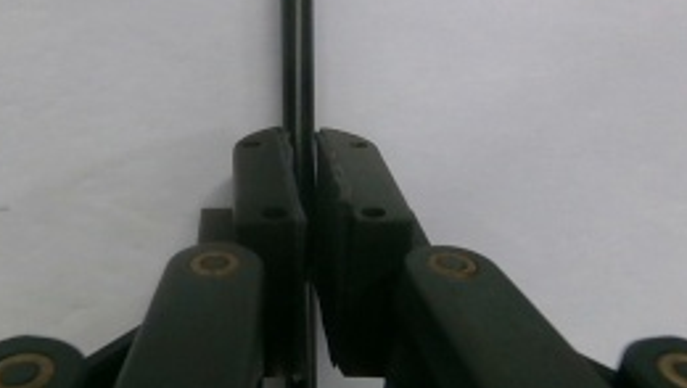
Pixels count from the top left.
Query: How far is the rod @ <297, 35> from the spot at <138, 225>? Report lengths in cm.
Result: Taking depth into account, the rod @ <297, 35> and the spot at <138, 225> are 4.6 centimetres apart.
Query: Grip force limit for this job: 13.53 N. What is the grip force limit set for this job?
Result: 13.53 N
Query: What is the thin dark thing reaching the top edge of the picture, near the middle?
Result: A dark rod.
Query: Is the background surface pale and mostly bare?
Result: Yes, it is.
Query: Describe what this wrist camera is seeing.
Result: A dark two-fingered gripper reaches in from the bottom of the picture, with its jaws close together around a thin dark rod. The rod runs up to the top edge of the picture. Behind it is a plain, pale surface with nothing else much on it.
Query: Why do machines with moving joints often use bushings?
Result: Bushings reduce friction and wear where parts turn or slide against each other.
